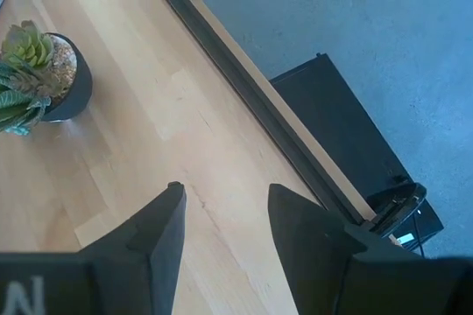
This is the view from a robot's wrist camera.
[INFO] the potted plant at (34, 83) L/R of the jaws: left
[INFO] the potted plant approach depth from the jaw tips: 19 centimetres
